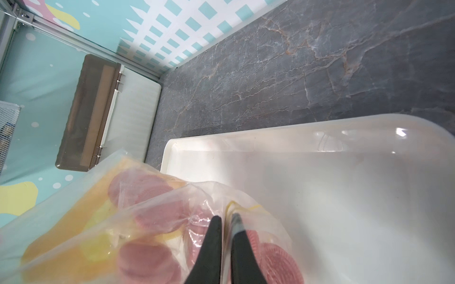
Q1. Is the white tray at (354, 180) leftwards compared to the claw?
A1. no

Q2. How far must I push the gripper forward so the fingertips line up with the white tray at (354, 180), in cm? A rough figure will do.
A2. 3 cm forward.

